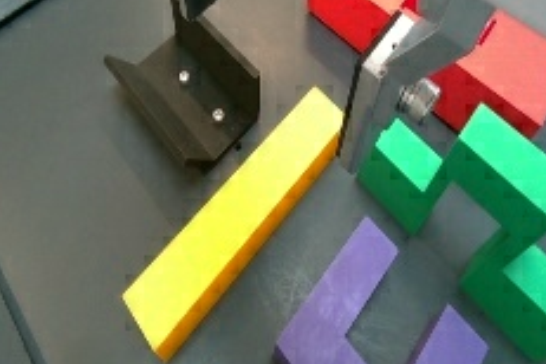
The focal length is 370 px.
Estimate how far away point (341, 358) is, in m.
0.24
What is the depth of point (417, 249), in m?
0.30
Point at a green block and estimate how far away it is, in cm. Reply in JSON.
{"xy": [488, 197], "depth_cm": 22.9}
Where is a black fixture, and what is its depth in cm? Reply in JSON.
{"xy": [188, 98], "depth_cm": 35.7}
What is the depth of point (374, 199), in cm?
31.9
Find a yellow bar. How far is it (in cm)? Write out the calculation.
Position in the image: (240, 221)
Endpoints: (210, 199), (263, 243)
Size in the image = √((263 - 210)² + (243 - 199)²) = 69 px
Actual size ≈ 5.0 cm
Distance from the camera = focal length × actual size / size in the image = 370 × 5.0 / 69 = 26.8 cm
